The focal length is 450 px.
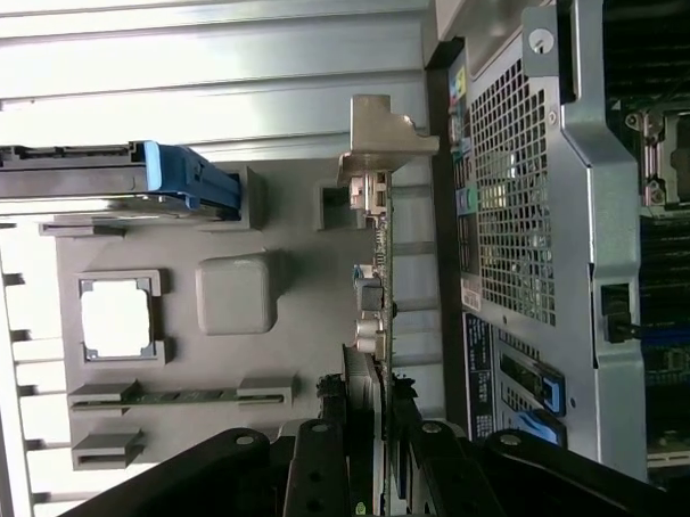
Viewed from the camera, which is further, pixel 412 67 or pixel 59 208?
pixel 412 67

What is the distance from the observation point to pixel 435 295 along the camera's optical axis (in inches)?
12.40

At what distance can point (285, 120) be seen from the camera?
30.9 centimetres

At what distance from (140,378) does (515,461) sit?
0.917 feet

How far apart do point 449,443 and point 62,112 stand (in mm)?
333

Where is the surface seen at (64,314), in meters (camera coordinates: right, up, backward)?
(-0.194, -0.039, -0.305)

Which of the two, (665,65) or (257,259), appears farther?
(665,65)

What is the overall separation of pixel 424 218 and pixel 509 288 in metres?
0.105

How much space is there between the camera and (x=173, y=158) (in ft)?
0.504

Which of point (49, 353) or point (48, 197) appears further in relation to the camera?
point (49, 353)

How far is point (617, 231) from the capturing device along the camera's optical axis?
14.7 centimetres

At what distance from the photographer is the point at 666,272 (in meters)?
0.298

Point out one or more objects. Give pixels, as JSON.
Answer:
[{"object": "gpu", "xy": [371, 281]}]

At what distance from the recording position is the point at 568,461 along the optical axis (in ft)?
0.304

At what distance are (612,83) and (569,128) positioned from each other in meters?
0.173

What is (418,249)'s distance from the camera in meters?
0.314

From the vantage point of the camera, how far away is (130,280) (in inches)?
11.49

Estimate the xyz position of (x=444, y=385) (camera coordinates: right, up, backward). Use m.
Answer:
(0.068, -0.087, -0.305)
